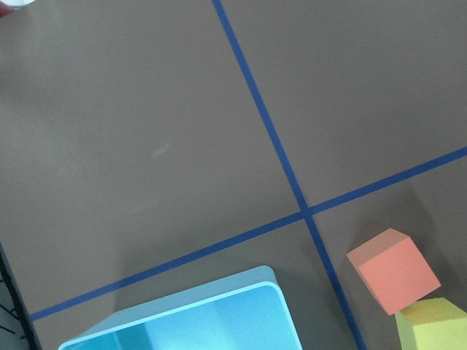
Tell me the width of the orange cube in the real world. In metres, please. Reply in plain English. Best guess: 0.063 m.
